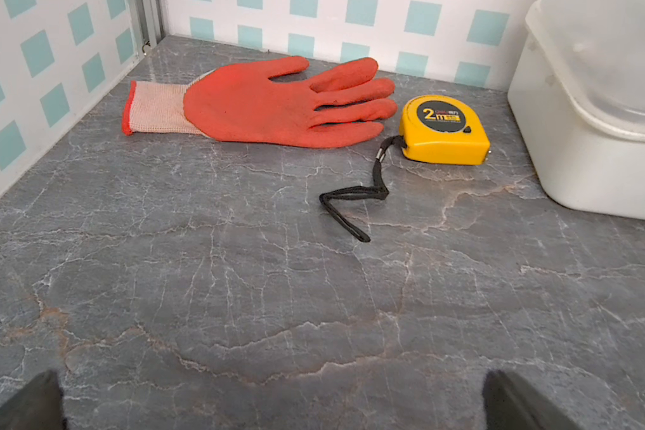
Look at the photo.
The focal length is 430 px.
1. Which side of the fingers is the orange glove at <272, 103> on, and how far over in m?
0.004 to the right
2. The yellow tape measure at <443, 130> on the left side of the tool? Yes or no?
no
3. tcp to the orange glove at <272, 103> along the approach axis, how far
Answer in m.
0.272
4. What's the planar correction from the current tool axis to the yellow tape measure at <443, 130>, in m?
0.128 to the right, 0.034 down
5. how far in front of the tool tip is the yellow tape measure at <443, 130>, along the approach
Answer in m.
0.224
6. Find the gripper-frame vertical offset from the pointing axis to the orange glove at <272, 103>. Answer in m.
0.032 down
